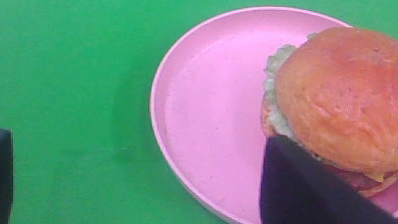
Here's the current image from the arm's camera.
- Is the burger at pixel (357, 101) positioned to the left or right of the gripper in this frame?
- My answer: right.
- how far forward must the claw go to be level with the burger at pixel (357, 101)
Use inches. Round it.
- I'd say 7 inches.
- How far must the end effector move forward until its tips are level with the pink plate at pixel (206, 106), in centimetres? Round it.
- I'd say 26 centimetres.
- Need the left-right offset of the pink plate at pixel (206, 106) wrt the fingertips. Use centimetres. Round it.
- 6 centimetres to the right, roughly.
